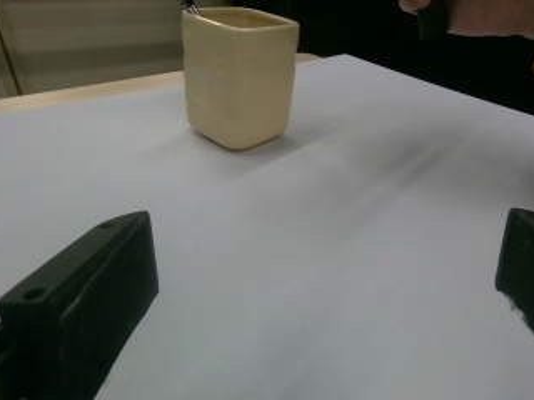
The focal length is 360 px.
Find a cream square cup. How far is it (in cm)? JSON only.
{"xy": [241, 75], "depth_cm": 29.6}
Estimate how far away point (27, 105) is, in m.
0.419
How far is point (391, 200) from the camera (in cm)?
30.8
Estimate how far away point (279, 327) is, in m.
0.196
